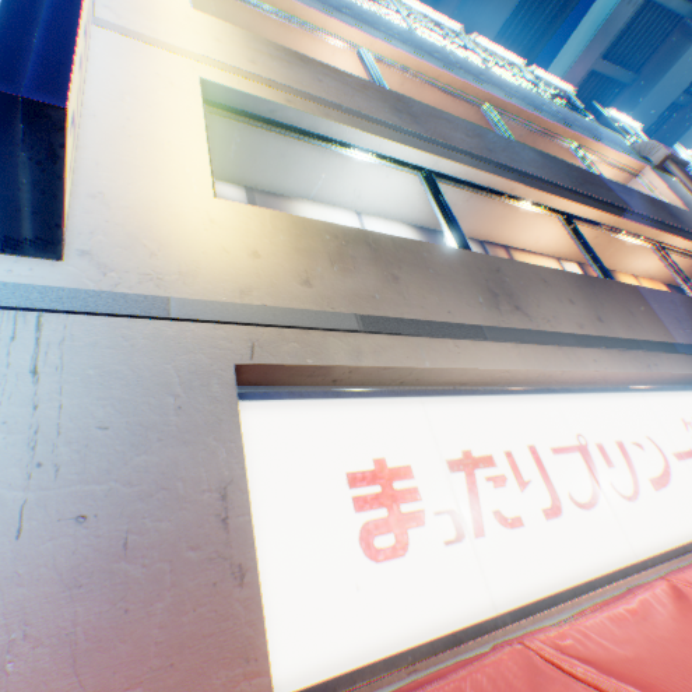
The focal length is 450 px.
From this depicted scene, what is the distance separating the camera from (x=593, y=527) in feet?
11.4

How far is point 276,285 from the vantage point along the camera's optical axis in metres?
2.99

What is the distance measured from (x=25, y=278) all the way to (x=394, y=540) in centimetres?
242

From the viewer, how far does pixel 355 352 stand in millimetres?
2993

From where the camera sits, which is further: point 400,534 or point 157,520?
point 400,534

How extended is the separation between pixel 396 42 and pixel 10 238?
7292mm

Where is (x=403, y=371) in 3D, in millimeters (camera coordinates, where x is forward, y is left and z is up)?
(3195, -409, -166)

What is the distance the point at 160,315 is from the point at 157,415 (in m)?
0.60

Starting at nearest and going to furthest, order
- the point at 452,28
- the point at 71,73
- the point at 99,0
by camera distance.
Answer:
1. the point at 71,73
2. the point at 99,0
3. the point at 452,28

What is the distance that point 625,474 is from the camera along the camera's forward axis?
158 inches

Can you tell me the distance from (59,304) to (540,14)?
2765cm

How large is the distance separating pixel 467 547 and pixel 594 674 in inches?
37.9

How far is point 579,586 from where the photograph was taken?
3.11 metres

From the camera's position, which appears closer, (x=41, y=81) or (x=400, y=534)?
(x=41, y=81)

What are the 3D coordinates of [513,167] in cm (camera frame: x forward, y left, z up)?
(645, -249, 267)

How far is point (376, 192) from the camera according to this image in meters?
5.64

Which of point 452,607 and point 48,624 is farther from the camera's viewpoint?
point 452,607

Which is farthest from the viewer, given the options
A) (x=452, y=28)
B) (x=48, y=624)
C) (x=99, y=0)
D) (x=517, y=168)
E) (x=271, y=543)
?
(x=452, y=28)

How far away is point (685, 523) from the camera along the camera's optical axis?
4023 millimetres

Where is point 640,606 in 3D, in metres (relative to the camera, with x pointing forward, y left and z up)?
(2.62, -1.67, -1.46)

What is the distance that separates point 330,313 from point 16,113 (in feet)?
6.37

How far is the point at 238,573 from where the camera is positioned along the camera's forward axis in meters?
1.99

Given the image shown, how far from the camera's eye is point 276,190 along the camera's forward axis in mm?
5251
